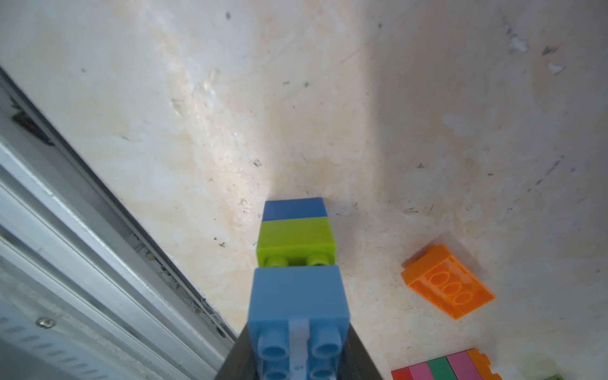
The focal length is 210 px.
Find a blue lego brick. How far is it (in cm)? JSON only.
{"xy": [309, 207], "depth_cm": 10.7}
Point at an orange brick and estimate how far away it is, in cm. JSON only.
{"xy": [435, 276], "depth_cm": 13.9}
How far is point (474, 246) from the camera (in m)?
0.140
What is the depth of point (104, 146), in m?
0.096
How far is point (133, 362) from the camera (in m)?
0.181
